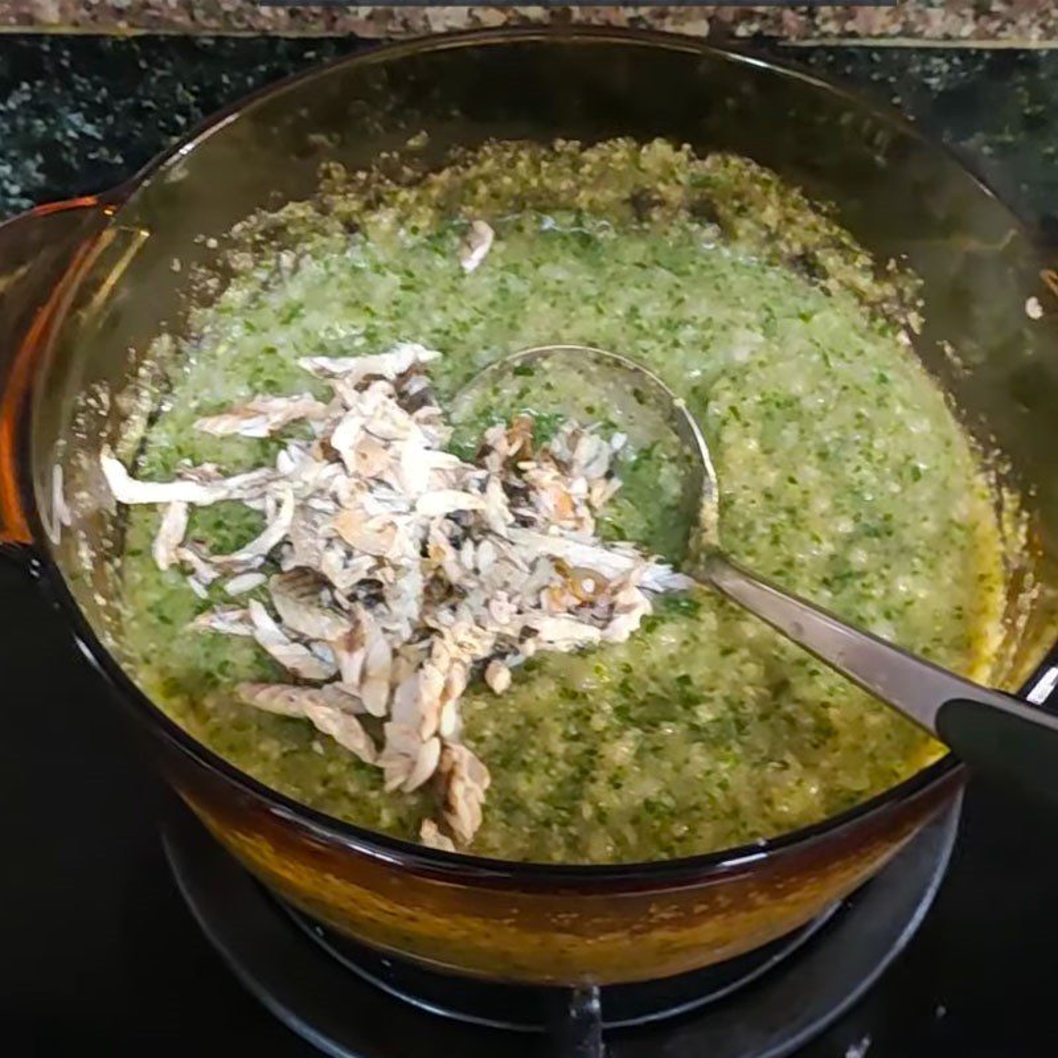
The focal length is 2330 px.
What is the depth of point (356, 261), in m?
0.563
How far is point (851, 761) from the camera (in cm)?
46.8
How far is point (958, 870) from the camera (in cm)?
49.4
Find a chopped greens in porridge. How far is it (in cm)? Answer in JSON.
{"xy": [548, 517], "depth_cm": 49.3}
